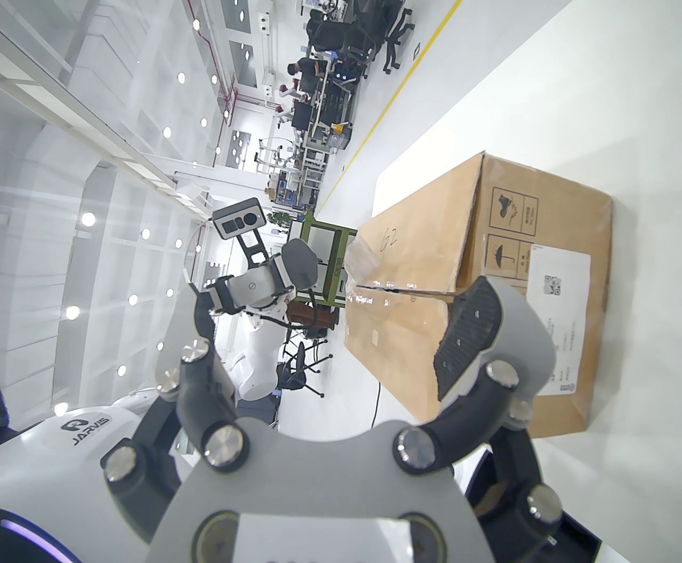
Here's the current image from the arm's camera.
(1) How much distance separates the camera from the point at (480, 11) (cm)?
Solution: 153.4 centimetres
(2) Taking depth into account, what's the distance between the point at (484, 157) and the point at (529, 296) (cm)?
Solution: 11.9 centimetres
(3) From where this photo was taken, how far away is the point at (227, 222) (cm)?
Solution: 33.2 centimetres
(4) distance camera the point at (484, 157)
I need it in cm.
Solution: 19.8 centimetres
